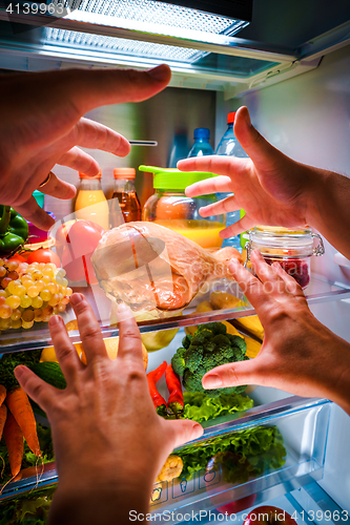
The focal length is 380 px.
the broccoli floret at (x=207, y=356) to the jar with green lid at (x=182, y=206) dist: 254 millimetres.
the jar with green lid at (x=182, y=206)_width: 126 millimetres.
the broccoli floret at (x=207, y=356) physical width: 124 millimetres.
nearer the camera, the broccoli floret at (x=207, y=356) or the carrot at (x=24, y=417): The carrot.
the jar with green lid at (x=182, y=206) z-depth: 652 millimetres.
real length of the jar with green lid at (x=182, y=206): 190 millimetres.
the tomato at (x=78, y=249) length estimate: 83 millimetres.
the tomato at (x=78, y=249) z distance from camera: 524 millimetres.
